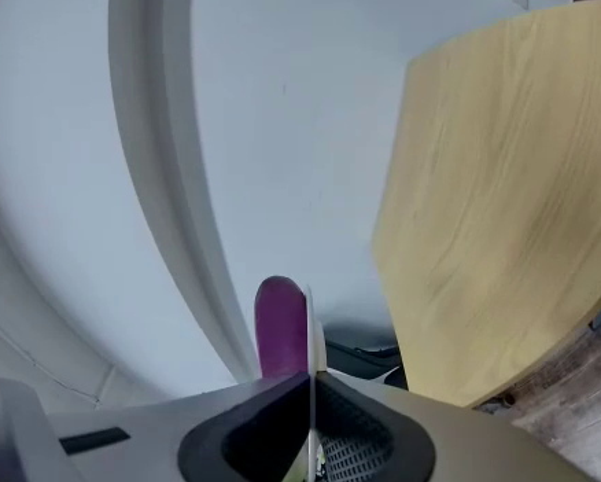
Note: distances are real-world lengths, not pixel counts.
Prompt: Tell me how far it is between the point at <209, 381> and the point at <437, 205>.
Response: 193.3 centimeters.

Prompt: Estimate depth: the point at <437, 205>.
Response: 33.8 centimeters.

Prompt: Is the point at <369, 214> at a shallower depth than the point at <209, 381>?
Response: Yes.

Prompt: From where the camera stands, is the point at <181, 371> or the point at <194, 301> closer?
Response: The point at <194, 301>.

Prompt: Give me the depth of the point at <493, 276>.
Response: 18.6 centimeters.

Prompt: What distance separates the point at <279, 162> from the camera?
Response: 66.4 centimeters.

